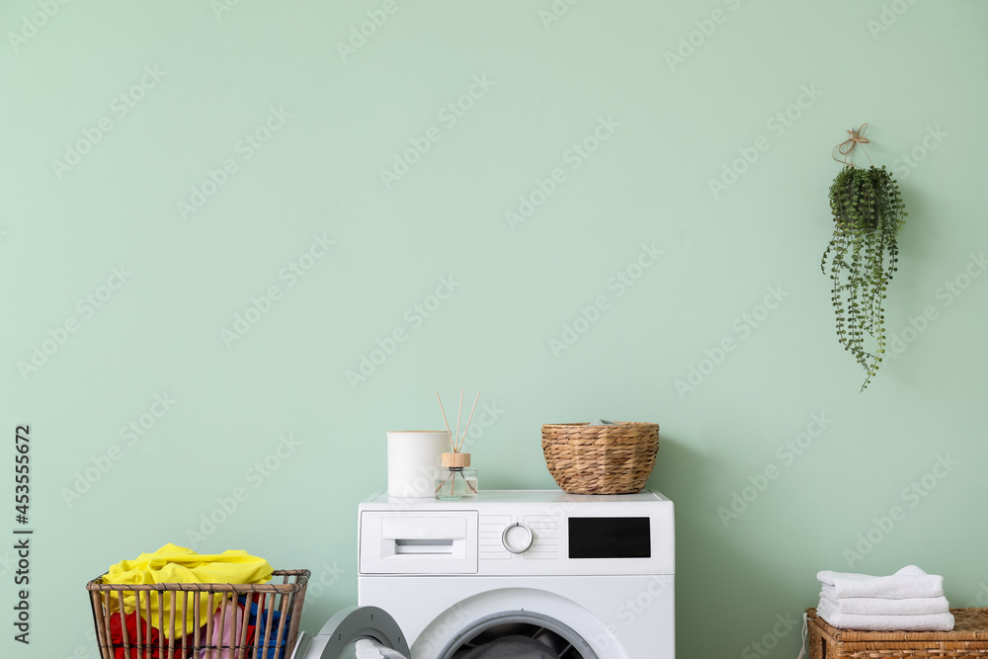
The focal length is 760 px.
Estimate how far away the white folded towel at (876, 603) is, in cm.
182.3
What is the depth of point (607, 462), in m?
1.898
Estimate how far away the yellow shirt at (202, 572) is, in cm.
174.3
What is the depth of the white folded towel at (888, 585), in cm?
183.9
